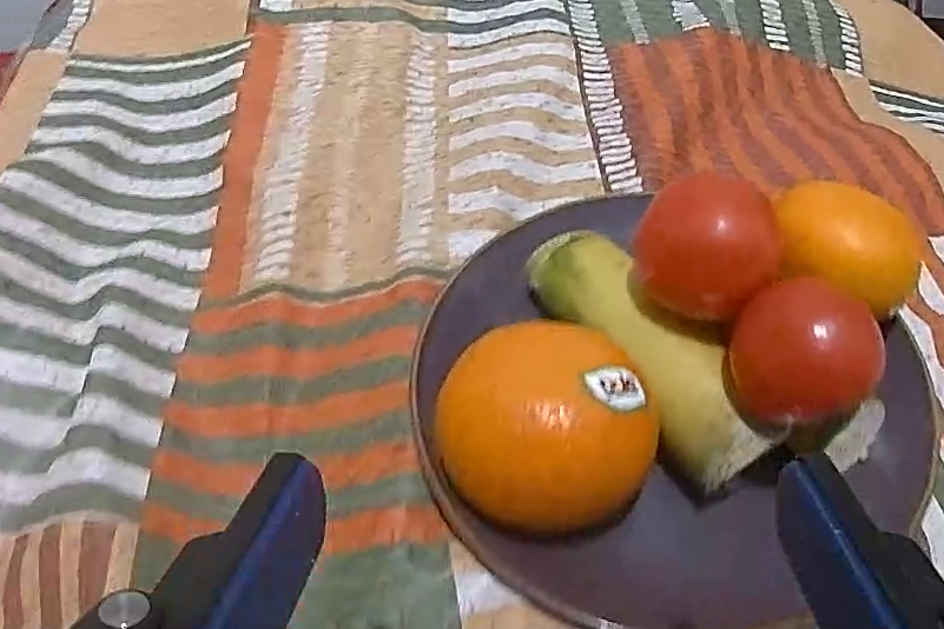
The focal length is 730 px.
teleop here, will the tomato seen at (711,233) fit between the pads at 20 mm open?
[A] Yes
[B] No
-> [B] No
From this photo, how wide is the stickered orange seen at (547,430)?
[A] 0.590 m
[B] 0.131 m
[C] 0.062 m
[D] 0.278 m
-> [C] 0.062 m
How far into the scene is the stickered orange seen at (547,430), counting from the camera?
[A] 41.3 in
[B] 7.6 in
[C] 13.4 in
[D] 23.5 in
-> [B] 7.6 in
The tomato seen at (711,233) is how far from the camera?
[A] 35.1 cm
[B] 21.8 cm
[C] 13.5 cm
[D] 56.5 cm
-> [B] 21.8 cm
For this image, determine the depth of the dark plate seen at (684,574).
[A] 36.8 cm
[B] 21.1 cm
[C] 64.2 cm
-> [B] 21.1 cm
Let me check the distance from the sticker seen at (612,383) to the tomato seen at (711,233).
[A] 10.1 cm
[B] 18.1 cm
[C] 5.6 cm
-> [C] 5.6 cm
